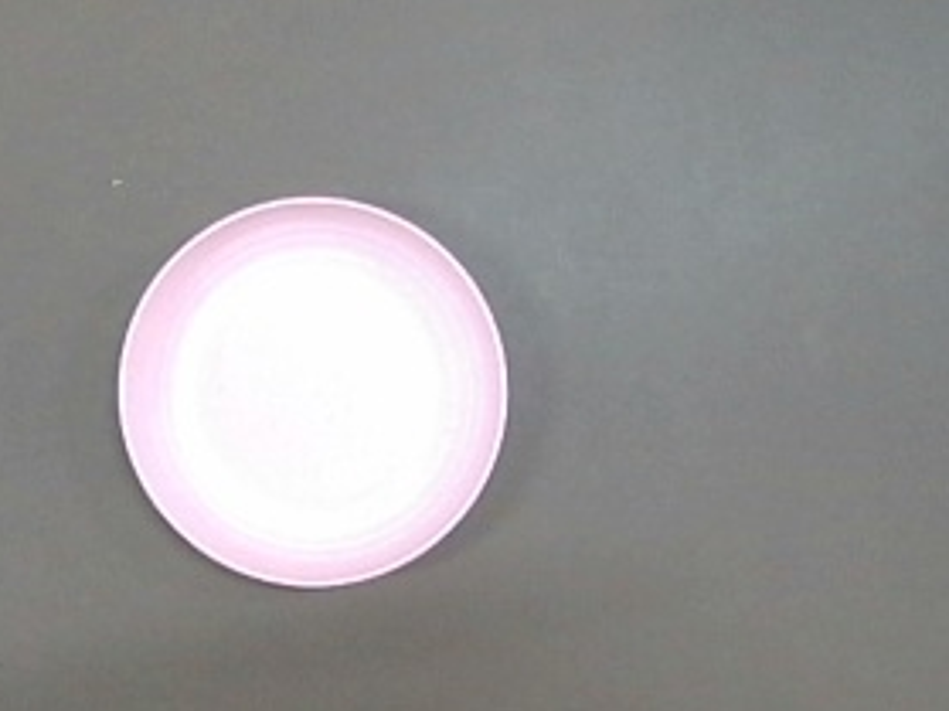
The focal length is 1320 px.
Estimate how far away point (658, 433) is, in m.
0.69
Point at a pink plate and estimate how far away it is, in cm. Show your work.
Pixel: (311, 382)
Endpoints: (312, 199), (312, 586)
Apparent size = 586 - 199 = 387 px
True size ≈ 19.8 cm
Depth = focal length * true size / apparent size = 1320 * 19.8 / 387 = 67.5 cm
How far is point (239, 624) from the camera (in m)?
0.70
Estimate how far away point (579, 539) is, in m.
0.70
